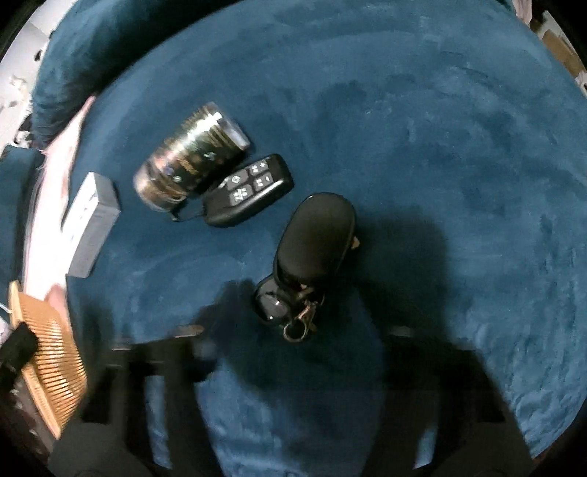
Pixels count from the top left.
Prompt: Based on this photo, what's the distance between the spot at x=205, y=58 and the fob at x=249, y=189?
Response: Around 9.1 in.

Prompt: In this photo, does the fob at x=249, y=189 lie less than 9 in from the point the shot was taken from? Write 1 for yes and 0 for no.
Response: 1

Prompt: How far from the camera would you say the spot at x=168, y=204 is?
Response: Around 6.3 in.

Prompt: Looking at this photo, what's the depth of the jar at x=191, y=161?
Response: Around 5.6 in.

